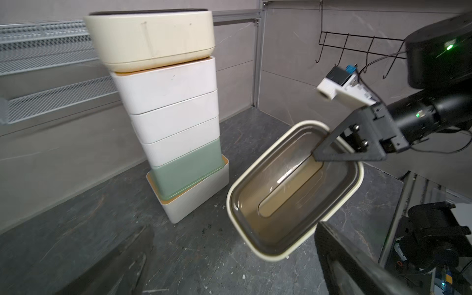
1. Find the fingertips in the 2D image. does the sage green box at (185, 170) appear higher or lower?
Higher.
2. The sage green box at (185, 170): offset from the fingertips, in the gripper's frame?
Left by 122mm, then down by 155mm, then forward by 269mm.
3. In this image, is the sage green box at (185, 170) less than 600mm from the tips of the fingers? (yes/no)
Yes.
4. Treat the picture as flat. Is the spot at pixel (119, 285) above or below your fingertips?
Below.
